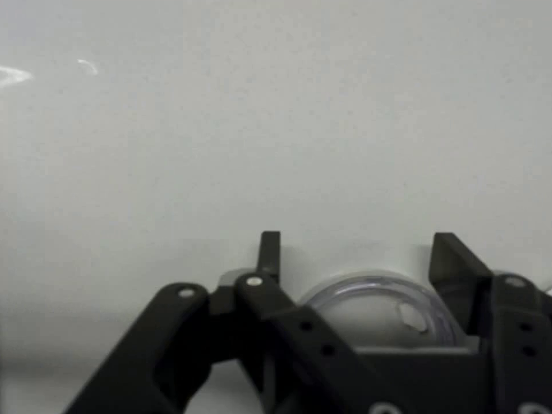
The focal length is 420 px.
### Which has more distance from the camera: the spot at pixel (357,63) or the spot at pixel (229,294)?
That would be the spot at pixel (357,63).

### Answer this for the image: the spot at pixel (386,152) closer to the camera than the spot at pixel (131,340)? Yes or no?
No

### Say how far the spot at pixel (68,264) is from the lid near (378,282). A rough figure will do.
I get 136 millimetres.

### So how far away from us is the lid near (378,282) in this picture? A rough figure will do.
Roughly 184 millimetres.

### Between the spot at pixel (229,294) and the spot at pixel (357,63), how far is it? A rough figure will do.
Roughly 100 millimetres in a straight line.

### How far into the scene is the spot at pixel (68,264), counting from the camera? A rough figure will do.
It's roughly 185 millimetres from the lens.

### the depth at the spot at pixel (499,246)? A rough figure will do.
Its depth is about 180 millimetres.

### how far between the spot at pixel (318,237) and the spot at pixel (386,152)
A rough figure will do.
They're about 45 millimetres apart.

